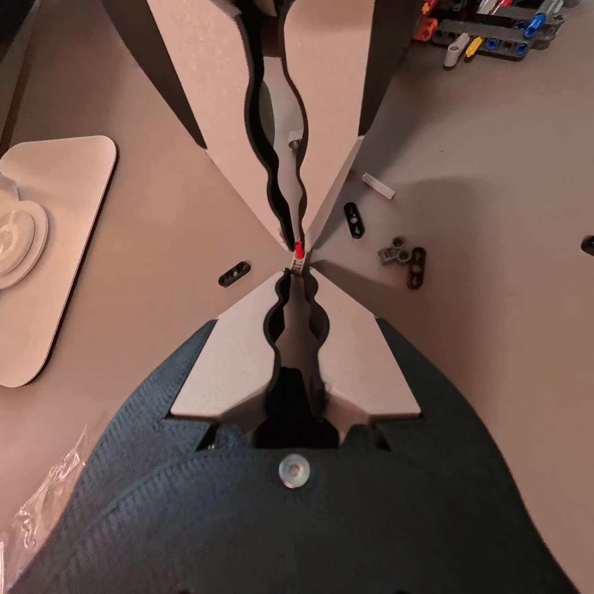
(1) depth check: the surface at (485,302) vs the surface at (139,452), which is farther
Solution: surface at (485,302)
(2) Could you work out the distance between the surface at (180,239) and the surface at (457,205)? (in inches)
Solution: 7.2
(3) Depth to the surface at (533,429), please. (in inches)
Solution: 4.3
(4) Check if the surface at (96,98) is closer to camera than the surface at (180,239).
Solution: No
